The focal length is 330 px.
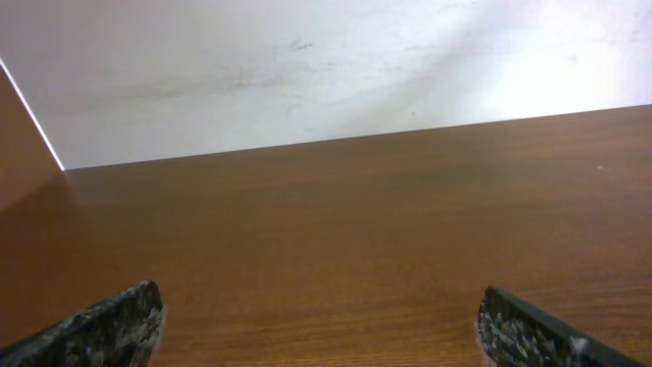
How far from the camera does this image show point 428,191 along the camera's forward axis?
44.1 cm

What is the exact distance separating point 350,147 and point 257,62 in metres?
0.216

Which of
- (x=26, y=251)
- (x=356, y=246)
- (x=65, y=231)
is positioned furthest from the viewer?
(x=65, y=231)

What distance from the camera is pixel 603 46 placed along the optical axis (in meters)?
0.543

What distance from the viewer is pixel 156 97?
59.0cm

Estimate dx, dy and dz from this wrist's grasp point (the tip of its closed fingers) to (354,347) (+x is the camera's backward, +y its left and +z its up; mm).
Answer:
(-168, -23, -96)

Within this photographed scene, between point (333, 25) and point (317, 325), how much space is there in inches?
17.77

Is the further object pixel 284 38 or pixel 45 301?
pixel 284 38

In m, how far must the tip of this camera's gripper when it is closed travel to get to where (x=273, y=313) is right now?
0.227

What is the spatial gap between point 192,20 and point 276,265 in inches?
16.66

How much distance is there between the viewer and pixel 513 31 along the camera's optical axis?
533 millimetres

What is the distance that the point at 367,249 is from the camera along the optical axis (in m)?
0.358

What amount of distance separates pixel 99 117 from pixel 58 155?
0.132 metres

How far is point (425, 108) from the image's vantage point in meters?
0.599

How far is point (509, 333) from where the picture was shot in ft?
0.268

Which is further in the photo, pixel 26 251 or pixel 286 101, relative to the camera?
pixel 286 101

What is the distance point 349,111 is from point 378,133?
0.069 m

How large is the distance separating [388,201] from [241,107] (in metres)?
0.330

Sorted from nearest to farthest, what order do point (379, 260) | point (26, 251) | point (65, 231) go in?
point (379, 260) < point (26, 251) < point (65, 231)

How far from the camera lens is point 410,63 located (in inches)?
22.04

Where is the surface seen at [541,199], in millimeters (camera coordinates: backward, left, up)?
(-396, -260, -18)

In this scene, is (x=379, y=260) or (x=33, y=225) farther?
(x=33, y=225)

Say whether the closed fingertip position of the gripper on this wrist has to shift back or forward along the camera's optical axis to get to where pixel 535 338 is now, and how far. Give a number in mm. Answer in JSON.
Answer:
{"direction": "back", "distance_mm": 23}

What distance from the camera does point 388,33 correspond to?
0.536 m

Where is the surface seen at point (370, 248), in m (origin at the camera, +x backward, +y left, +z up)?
(-0.359, -0.047, -0.069)

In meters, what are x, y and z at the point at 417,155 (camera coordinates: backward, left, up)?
(-0.533, -0.146, 0.046)

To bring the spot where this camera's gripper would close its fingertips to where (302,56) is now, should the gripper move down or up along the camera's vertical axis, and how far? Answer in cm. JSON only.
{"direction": "up", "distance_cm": 24.8}
